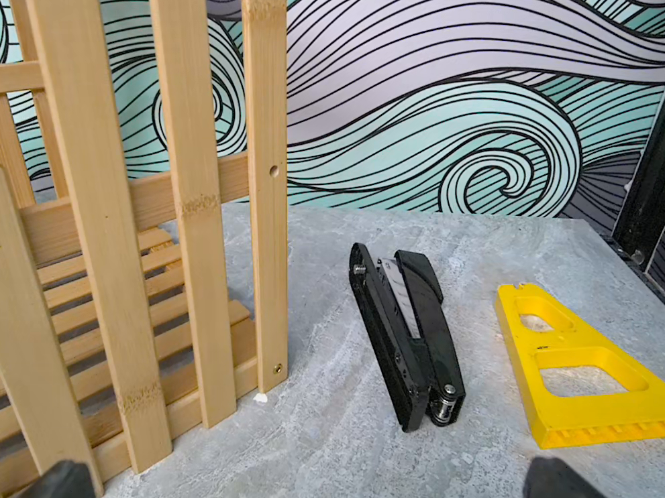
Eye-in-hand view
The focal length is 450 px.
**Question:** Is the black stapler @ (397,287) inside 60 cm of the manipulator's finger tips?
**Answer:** Yes

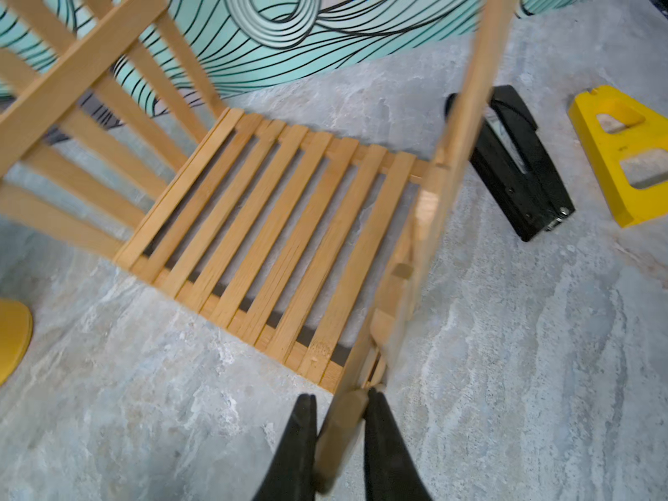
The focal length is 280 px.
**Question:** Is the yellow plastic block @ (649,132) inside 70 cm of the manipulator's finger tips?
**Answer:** Yes

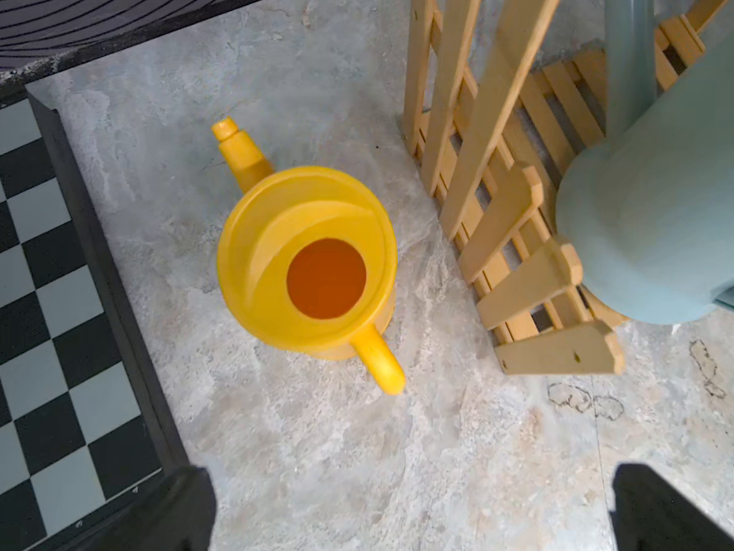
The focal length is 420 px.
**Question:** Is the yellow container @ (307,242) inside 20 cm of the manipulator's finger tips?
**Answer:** Yes

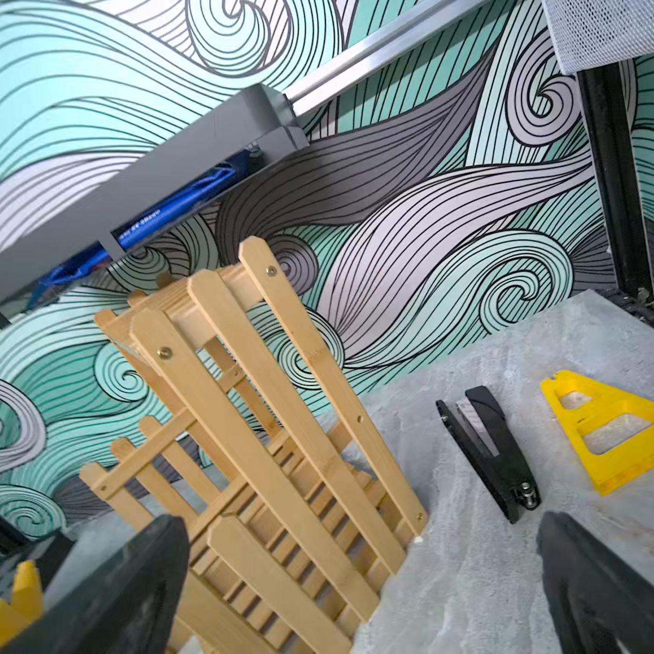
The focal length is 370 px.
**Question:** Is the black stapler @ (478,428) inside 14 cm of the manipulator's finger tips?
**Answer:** No

